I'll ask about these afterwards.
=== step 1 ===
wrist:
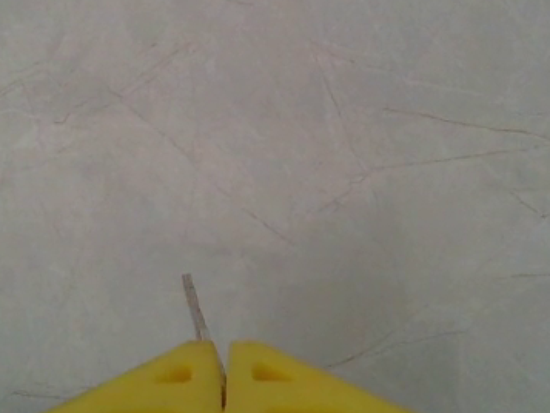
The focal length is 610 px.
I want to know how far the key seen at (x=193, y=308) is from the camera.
153 mm
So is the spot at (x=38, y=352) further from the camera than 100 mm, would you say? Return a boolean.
true
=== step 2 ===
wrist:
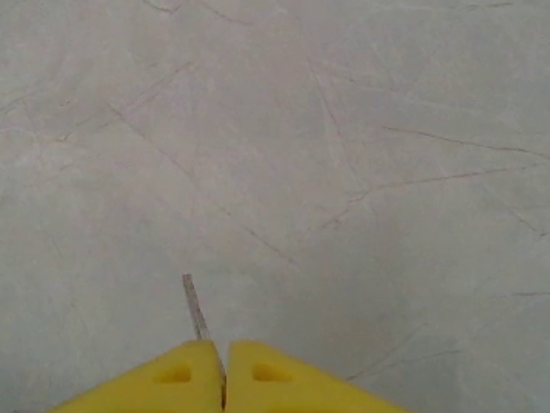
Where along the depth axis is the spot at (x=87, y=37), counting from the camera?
162 mm
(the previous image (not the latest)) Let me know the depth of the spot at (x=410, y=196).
149 mm
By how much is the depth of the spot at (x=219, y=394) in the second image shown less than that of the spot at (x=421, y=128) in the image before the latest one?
73 mm
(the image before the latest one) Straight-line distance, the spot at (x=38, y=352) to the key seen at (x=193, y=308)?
43 mm
